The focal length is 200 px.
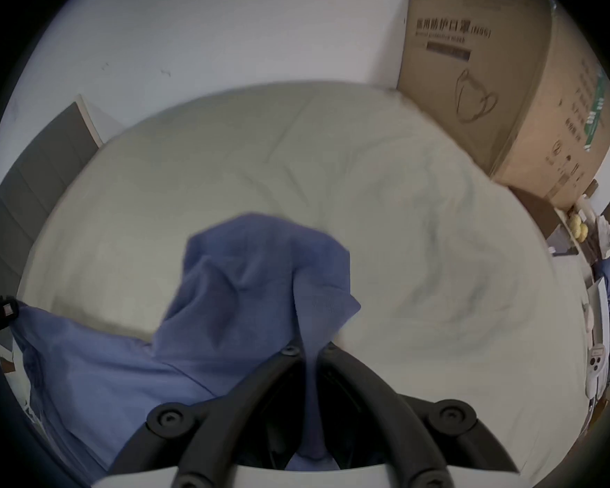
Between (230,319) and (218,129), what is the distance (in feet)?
1.101

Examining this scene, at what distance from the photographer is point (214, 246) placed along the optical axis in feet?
0.530

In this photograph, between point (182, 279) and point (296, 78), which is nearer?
point (182, 279)

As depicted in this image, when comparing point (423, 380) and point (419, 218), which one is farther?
point (419, 218)

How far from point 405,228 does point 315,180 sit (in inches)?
4.24

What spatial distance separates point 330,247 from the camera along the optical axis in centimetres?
15.4

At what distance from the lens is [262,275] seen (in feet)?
0.477

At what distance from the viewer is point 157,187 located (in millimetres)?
226

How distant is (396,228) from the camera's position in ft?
0.580

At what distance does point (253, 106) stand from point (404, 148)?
32.4 cm

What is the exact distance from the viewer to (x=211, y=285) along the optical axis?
0.139 meters

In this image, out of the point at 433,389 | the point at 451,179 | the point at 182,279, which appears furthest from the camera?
the point at 451,179

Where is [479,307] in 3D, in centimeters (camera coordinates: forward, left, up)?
(13.0, -16.4, -5.8)

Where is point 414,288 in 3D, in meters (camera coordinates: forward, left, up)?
(0.145, -0.091, -0.036)

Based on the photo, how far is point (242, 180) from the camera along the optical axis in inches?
8.49

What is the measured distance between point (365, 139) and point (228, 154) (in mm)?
202

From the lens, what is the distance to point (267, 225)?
16.6 centimetres

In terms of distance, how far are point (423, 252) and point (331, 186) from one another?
0.380 ft

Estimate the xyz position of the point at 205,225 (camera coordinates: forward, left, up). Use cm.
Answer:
(18.4, 10.0, 2.0)

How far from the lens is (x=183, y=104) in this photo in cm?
48.4

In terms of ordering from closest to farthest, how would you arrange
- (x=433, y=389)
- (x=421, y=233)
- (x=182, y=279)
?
1. (x=433, y=389)
2. (x=182, y=279)
3. (x=421, y=233)

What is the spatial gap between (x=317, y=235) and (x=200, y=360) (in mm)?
132
